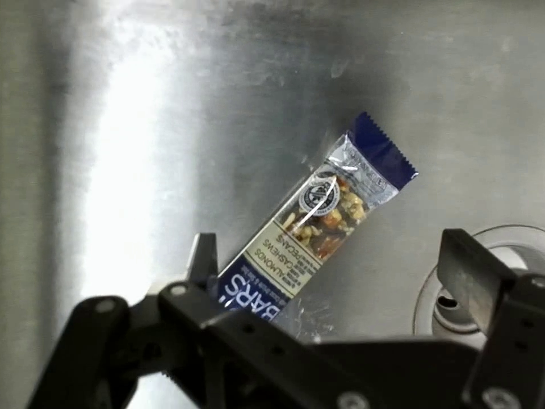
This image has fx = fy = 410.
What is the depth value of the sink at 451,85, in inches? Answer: Somewhere near 8.7 inches.
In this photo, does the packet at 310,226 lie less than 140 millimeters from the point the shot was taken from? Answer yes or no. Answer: No
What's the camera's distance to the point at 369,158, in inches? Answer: Somewhere near 8.2 inches.
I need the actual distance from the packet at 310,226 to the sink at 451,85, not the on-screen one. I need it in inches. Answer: My estimate is 4.2 inches.
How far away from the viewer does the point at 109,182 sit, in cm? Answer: Estimated at 19.8 centimeters.
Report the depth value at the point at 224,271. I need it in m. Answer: It's about 0.214 meters away.
